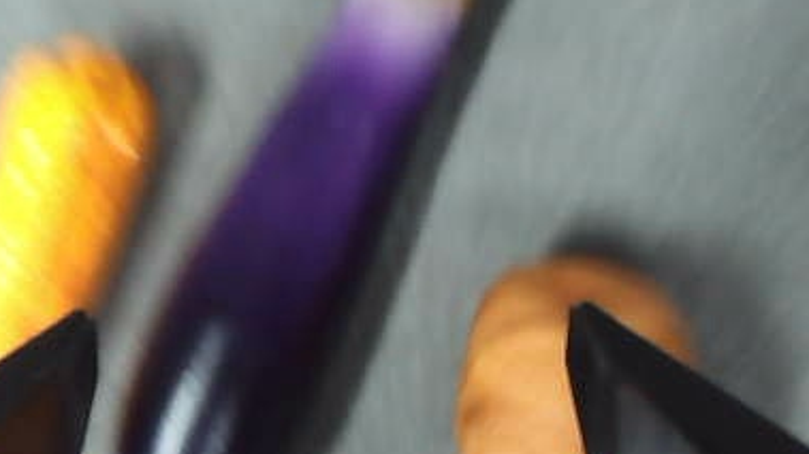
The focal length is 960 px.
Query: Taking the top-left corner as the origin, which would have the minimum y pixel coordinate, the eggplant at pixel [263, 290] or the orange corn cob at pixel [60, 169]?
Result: The orange corn cob.
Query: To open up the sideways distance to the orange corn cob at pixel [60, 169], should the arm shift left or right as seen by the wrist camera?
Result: Right.
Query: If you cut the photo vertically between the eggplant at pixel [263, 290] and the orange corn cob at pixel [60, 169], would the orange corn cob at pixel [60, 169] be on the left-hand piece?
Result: Yes.
